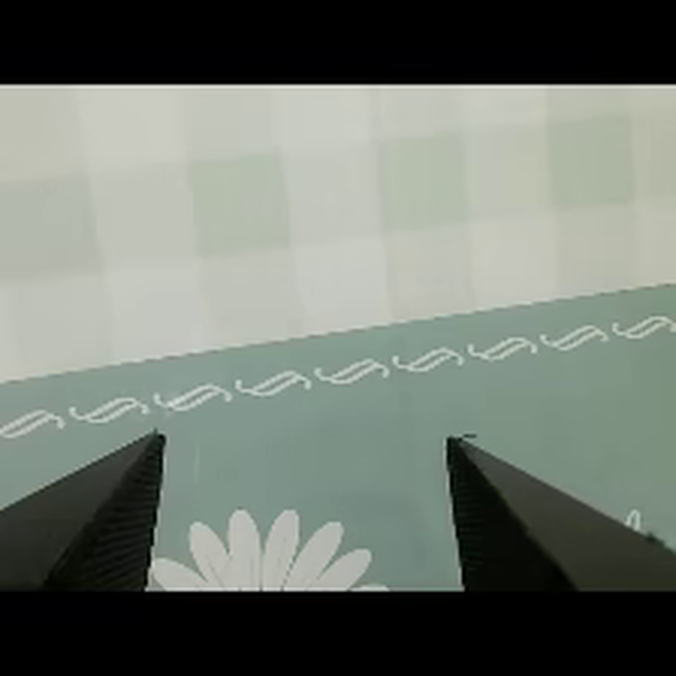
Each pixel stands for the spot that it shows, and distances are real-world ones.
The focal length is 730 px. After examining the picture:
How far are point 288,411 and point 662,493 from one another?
0.192 meters

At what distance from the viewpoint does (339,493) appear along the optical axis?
32.8 cm

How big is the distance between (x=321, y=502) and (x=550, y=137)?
193 mm

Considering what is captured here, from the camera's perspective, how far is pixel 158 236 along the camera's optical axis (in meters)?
0.299

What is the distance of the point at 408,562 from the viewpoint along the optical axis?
1.112ft

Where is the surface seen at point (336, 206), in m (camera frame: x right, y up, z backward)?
(0.009, 0.061, -0.310)

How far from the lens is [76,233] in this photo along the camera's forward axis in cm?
29.3

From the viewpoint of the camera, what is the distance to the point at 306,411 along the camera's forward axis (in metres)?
0.321

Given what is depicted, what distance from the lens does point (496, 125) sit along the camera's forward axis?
1.038ft

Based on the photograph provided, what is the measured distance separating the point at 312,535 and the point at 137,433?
0.091m

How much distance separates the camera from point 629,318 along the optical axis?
1.119ft

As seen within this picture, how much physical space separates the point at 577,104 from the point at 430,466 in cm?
17.5

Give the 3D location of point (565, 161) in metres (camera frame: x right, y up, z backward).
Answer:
(0.112, 0.084, -0.324)

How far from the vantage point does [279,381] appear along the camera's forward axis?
0.317 m

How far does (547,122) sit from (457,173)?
47 mm

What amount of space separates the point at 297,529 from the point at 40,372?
0.428ft

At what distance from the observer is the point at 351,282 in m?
0.316

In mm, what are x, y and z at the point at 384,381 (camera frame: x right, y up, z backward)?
(31, -14, -325)
